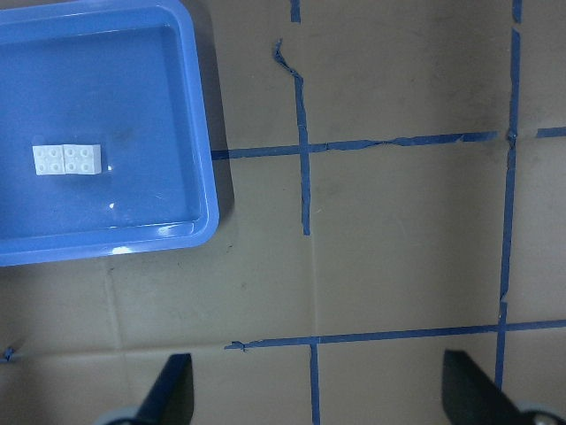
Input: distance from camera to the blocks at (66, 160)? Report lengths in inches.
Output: 18 inches
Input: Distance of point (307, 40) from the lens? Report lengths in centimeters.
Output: 44 centimeters
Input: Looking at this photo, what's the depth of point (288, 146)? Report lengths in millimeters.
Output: 465 millimeters
